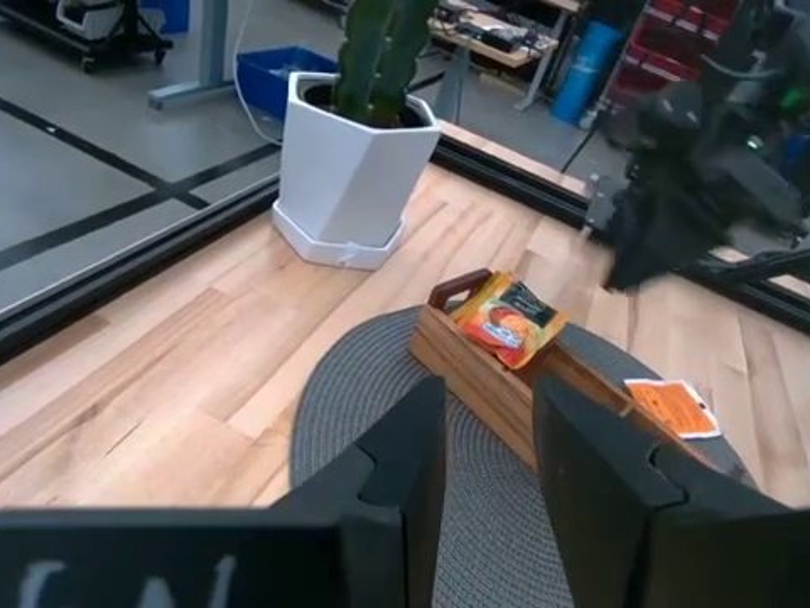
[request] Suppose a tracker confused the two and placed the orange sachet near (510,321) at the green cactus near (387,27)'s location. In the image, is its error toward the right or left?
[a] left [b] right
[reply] [a]
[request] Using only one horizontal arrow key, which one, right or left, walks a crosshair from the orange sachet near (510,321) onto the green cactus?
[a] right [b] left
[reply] [b]
